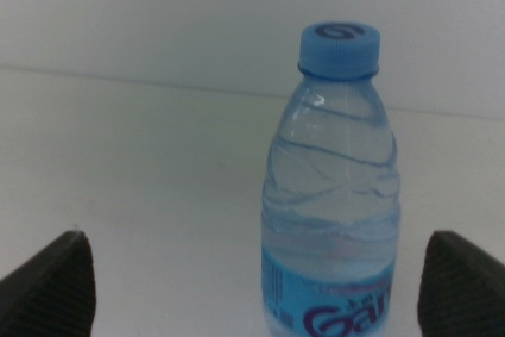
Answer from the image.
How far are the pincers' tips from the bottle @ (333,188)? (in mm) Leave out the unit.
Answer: 122
